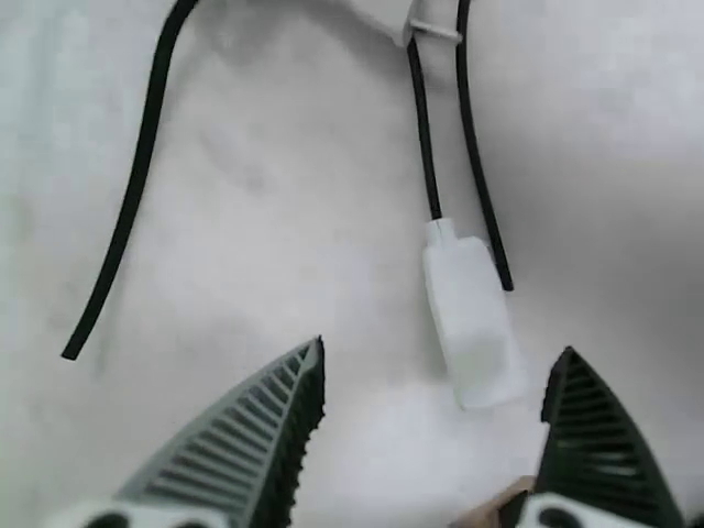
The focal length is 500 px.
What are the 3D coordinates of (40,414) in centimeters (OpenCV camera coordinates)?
(-11.0, 5.7, 18.4)

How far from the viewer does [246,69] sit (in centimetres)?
14.7

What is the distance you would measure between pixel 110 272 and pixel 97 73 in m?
0.062

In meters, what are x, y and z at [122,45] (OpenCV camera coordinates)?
(-0.064, -0.062, 0.147)

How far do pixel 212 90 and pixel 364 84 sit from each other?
45mm

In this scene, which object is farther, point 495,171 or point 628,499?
point 495,171

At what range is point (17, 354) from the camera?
0.178 meters

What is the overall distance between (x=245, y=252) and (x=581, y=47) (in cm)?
11.5

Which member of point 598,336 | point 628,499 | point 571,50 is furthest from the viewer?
point 598,336

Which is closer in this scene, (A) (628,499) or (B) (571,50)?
(A) (628,499)

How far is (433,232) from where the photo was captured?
0.153 metres

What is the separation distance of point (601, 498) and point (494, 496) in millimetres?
97

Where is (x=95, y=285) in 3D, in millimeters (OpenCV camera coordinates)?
(-81, 9, 166)

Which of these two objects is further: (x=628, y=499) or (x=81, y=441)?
(x=81, y=441)

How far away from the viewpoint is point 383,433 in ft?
0.575

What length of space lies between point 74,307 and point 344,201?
0.100m

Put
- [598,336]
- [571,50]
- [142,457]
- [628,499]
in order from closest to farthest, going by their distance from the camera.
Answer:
1. [628,499]
2. [571,50]
3. [598,336]
4. [142,457]

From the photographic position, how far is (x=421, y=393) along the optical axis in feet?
0.558

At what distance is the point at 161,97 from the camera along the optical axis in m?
0.150

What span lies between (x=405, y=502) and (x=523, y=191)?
4.60 inches

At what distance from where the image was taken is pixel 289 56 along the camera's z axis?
0.145m

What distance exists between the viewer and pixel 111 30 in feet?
0.480

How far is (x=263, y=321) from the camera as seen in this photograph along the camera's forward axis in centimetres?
16.7
